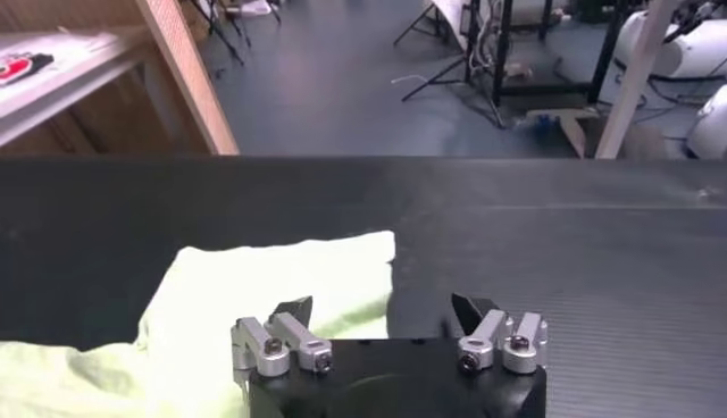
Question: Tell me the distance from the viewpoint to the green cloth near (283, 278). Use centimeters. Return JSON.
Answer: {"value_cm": 26.7}

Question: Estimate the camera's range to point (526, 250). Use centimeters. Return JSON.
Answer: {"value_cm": 26.4}

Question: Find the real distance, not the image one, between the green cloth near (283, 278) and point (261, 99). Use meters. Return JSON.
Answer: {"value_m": 2.414}

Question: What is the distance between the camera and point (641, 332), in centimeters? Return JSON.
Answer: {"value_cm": 21.2}

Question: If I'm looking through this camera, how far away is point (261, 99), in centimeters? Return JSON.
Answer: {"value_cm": 245.6}

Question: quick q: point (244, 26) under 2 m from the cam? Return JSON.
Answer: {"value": false}

